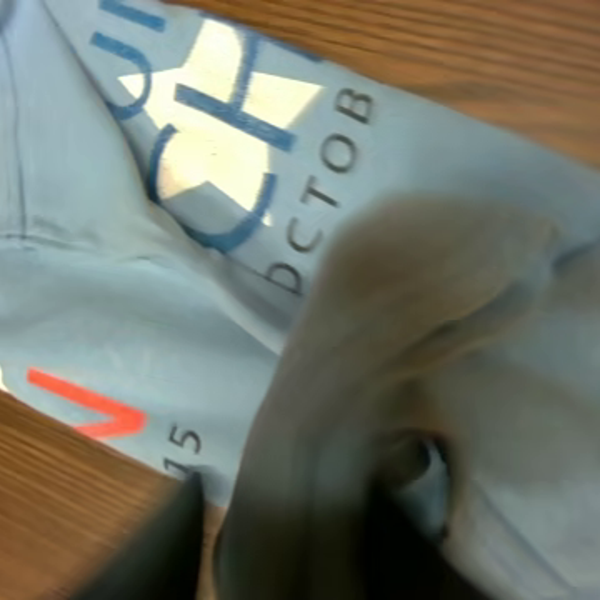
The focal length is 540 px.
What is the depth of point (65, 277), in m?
0.227
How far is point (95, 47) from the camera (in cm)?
22.9
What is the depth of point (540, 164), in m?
0.196
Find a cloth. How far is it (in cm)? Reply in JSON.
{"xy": [59, 192], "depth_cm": 22.9}
